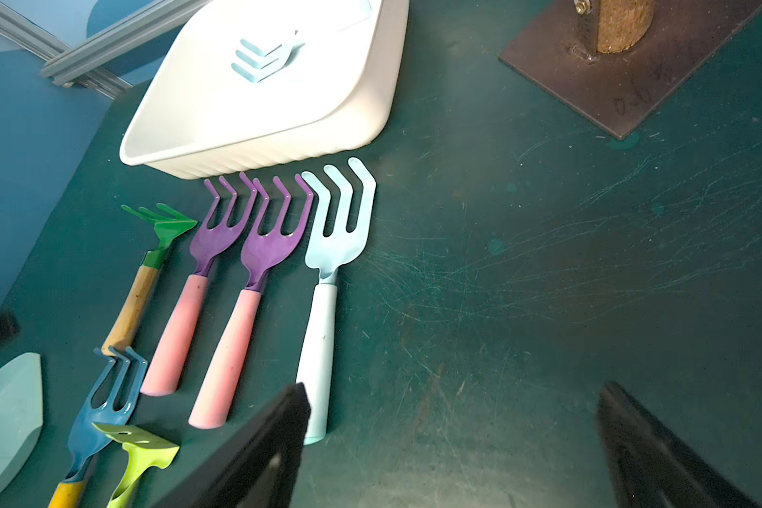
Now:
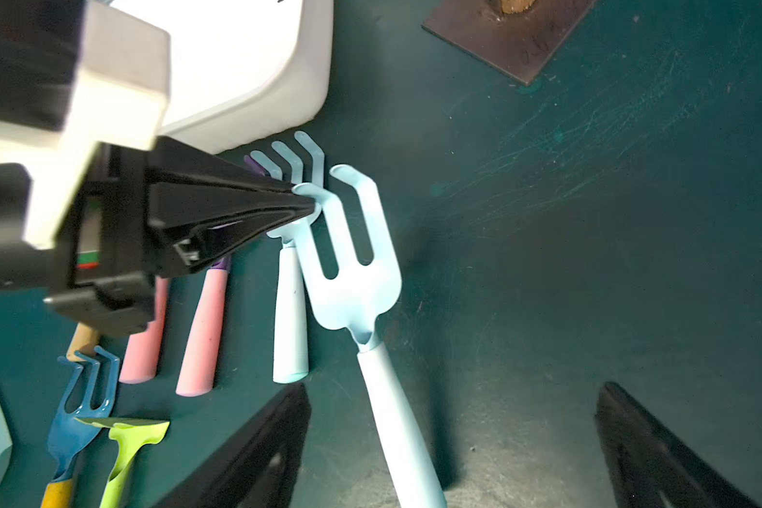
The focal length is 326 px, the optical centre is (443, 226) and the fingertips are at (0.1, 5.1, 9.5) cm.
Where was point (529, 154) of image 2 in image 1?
[617, 224]
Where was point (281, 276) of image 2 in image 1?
[313, 314]
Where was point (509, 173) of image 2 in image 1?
[588, 244]
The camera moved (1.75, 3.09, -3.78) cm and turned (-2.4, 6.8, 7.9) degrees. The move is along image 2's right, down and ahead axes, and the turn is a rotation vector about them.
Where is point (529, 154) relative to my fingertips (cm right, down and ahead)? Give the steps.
In image 1: (617, 224)
Lens distortion: small
With the camera's turn undone = (617, 224) rotated by (2.4, -6.8, -7.9) degrees = (568, 191)
Disparity in x = 568 - 529 = 39 px
Pixels from centre = 568 - 443 = 125 px
Depth = (focal length * move right - pixels from centre * move ahead) / disparity = (326 * 1.75 - 125 * (-3.78)) / 39 = (570.5 - (-472.5)) / 39 = 1043 / 39 = 26.7 cm
Right of the camera ≈ 7.1 cm
Down from the camera ≈ -5.5 cm
From the fingertips = (right, down, depth) - fingertips = (7.1, -5.5, 26.7) - (0.1, 5.1, 9.5) = (7.0, -10.6, 17.2) cm
Would the fingertips close on that exact spot? no
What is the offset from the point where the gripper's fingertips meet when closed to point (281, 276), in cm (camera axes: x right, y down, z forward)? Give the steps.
In image 1: (313, 314)
Lens distortion: small
With the camera's turn undone = (313, 314) rotated by (2.4, -6.8, -7.9) degrees = (281, 324)
Disparity in y = 324 - 276 = 48 px
Pixels from centre = 324 - 226 = 98 px
Depth = (focal length * move down - pixels from centre * move ahead) / disparity = (326 * 3.09 - 98 * (-3.78)) / 48 = (1007.34 - (-370.44)) / 48 = 1377.78 / 48 = 28.7 cm
Right of the camera ≈ -14.3 cm
Down from the camera ≈ 4.1 cm
From the fingertips = (right, down, depth) - fingertips = (-14.3, 4.1, 28.7) - (0.1, 5.1, 9.5) = (-14.4, -1.0, 19.2) cm
Would the fingertips close on that exact spot? no
